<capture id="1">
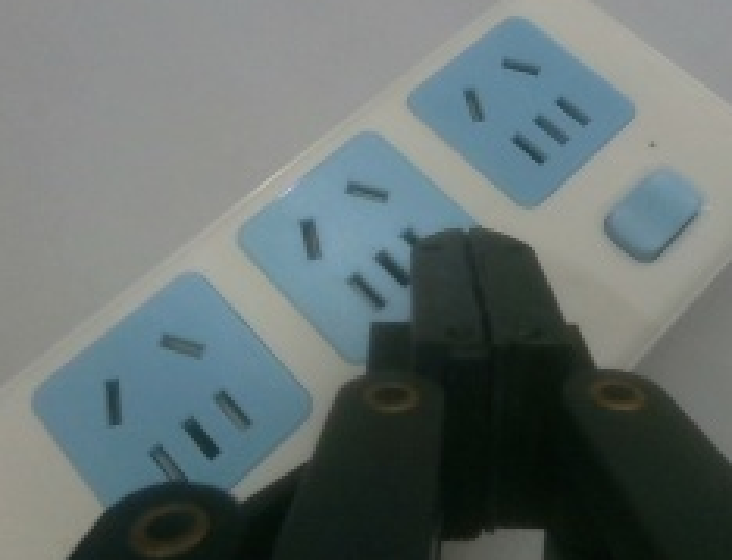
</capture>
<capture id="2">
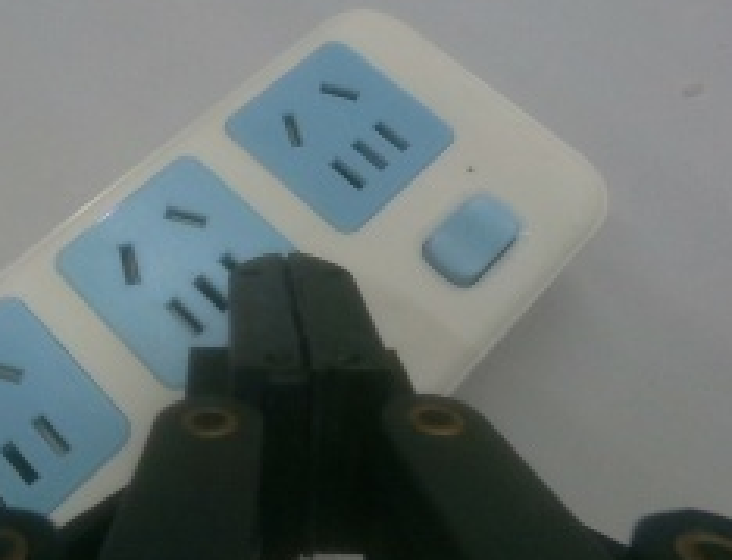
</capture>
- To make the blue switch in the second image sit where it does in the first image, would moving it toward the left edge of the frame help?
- No
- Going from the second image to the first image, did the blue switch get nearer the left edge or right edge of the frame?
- Right edge
